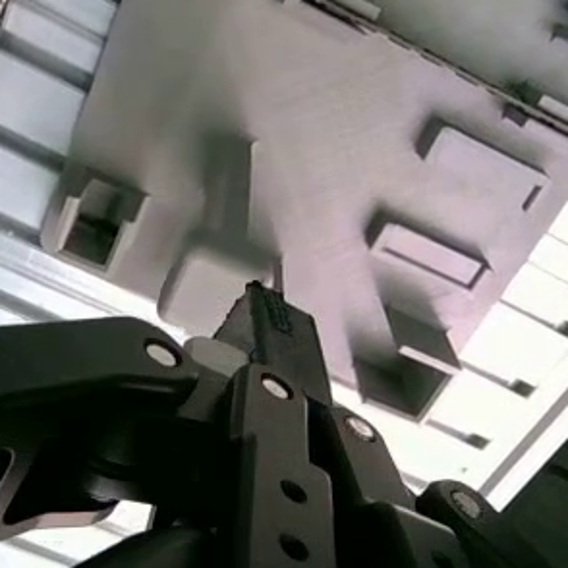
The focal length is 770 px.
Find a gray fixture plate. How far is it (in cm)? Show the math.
Pixel: (211, 64)
Edge pixels: (116, 21), (557, 213)
Size in the image = sqrt((557 - 116)**2 + (213 - 21)**2) = 481 px
True size ~ 21.5 cm
Depth = focal length * true size / size in the image = 770 * 21.5 / 481 = 34.4 cm
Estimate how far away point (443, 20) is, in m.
0.313
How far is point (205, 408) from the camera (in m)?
0.117
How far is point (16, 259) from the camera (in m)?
0.385
